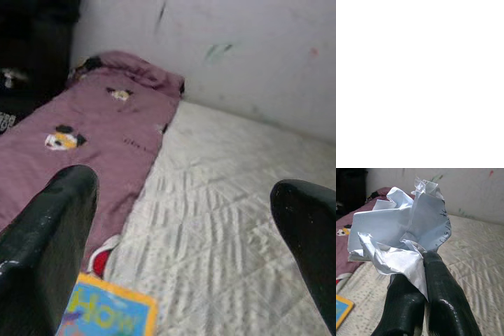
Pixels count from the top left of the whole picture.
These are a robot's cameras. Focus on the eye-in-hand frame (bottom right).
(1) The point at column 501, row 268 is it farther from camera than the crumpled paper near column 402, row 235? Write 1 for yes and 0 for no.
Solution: 1
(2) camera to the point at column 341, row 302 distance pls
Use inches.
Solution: about 18.8 inches
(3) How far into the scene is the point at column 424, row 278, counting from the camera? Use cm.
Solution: about 6.8 centimetres
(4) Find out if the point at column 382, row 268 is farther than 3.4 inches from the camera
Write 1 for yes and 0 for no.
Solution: 0
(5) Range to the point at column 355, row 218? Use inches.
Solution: about 3.4 inches
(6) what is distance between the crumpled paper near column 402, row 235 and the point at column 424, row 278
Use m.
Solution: about 0.046 metres
